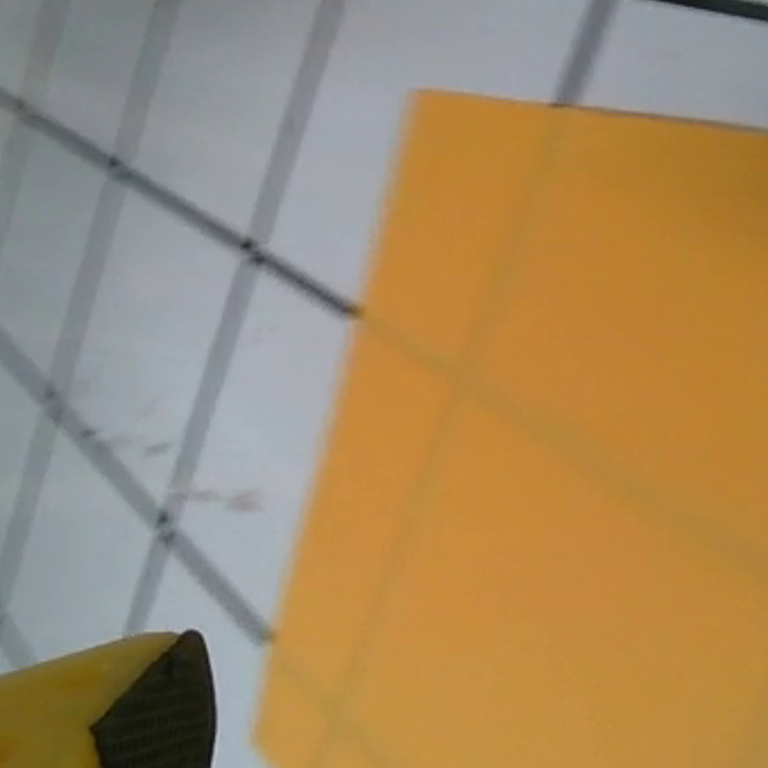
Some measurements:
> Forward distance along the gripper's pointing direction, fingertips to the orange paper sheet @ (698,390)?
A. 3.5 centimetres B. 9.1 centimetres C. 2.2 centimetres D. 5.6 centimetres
B
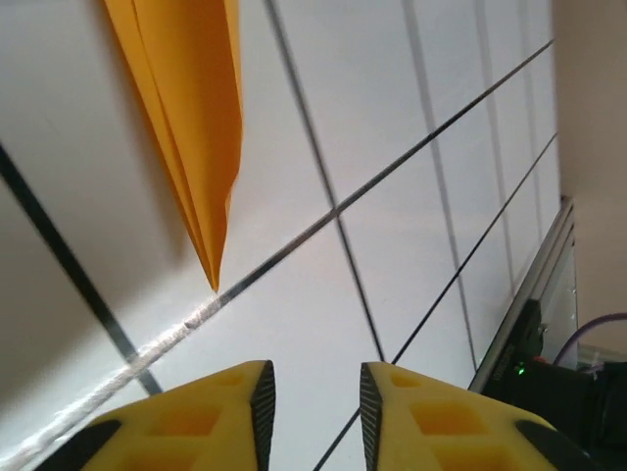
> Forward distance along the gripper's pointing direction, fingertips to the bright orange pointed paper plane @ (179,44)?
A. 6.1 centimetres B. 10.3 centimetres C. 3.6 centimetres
A
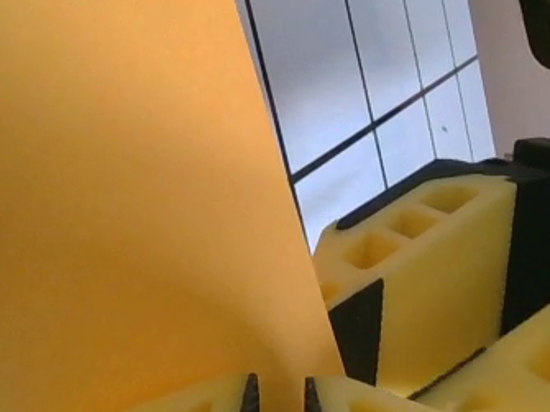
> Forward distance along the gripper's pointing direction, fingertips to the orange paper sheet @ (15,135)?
0.9 centimetres
